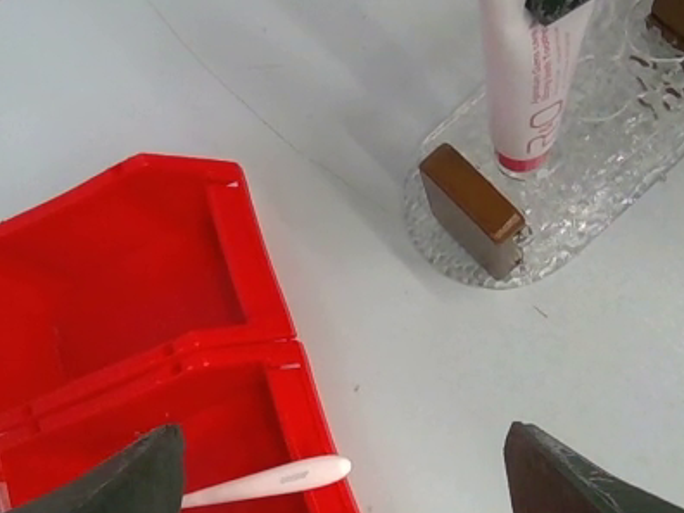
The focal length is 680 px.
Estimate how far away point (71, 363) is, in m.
0.450
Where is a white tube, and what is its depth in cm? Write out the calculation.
Pixel: (531, 57)
Endpoints: (483, 51), (581, 42)
Size in the image = sqrt((581 - 483)^2 + (51 - 42)^2) = 98 px
True size: about 3.6 cm
Depth = focal length * true size / size in the image = 680 * 3.6 / 98 = 25.0 cm
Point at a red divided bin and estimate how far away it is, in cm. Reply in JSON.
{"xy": [121, 311], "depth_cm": 45.0}
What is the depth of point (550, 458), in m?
0.118
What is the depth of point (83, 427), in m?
0.373
